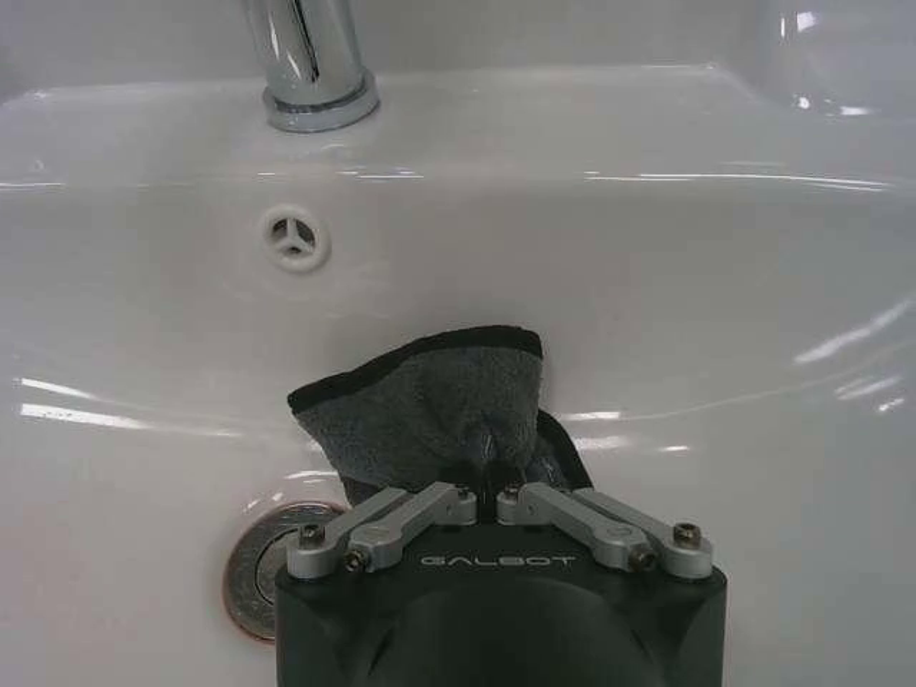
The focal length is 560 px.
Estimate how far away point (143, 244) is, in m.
0.244
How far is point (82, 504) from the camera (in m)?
0.273
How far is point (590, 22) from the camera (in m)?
0.251
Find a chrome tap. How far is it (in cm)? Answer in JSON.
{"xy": [308, 59], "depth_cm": 23.1}
